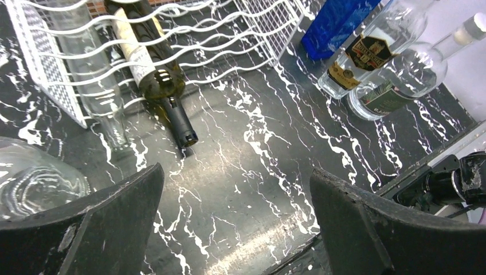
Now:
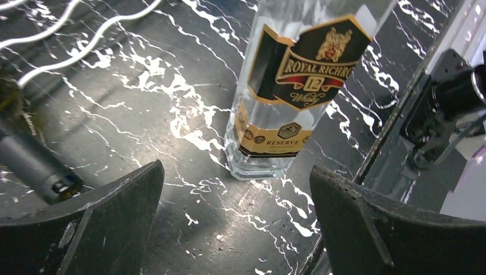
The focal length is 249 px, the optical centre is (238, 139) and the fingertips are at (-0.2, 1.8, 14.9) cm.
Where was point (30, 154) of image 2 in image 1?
[182, 118]
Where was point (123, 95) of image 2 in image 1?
[225, 107]
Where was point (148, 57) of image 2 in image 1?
[245, 92]
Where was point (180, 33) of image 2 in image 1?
[267, 85]
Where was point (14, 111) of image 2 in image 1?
[180, 96]
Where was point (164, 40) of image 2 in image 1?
[256, 86]
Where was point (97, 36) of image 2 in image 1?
[224, 73]
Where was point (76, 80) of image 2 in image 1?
[204, 91]
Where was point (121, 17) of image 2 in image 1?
[239, 67]
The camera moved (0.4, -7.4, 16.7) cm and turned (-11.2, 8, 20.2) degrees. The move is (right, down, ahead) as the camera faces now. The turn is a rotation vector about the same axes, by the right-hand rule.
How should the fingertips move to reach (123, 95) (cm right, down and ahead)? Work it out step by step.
In image 1: (225, 107)
Lens distortion: small
Corrected for the turn = (225, 107) rotated by (11.2, -8, -20.2) degrees = (169, 69)
Disparity in x = 169 - 123 = 46 px
Pixels from centre = 169 - 238 = -69 px
Depth = (focal length * move right - pixels from centre * move ahead) / disparity = (249 * 0.4 - (-69) * 16.7) / 46 = (99.6 - (-1152.3)) / 46 = 1251.9 / 46 = 27.2 cm
Right of the camera: about -12.7 cm
Down from the camera: about -4.9 cm
Offset = (right, down, depth) - fingertips = (-12.7, -4.9, 27.2) - (-0.2, 1.8, 14.9) = (-12.5, -6.7, 12.3) cm
Between the fingers? no
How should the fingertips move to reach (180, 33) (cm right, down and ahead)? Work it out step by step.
In image 1: (267, 85)
Lens distortion: small
Corrected for the turn = (267, 85) rotated by (11.2, -8, -20.2) degrees = (203, 31)
Disparity in x = 203 - 180 = 23 px
Pixels from centre = 203 - 238 = -35 px
Depth = (focal length * move right - pixels from centre * move ahead) / disparity = (249 * 0.4 - (-35) * 16.7) / 23 = (99.6 - (-584.5)) / 23 = 684.1 / 23 = 29.7 cm
Right of the camera: about -7.0 cm
Down from the camera: about -12.8 cm
Offset = (right, down, depth) - fingertips = (-7.0, -12.8, 29.7) - (-0.2, 1.8, 14.9) = (-6.8, -14.6, 14.8) cm
Between the fingers? no
